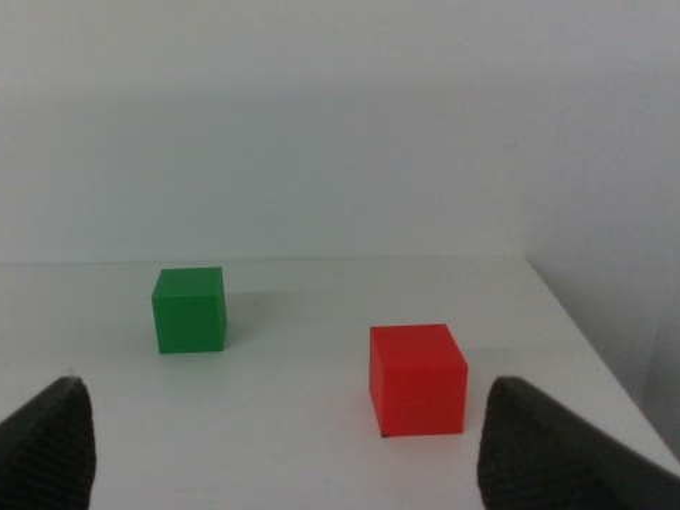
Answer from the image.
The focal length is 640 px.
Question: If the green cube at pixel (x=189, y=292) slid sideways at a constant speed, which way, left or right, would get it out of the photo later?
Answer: right

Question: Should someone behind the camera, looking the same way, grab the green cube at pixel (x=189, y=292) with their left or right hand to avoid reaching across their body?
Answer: left

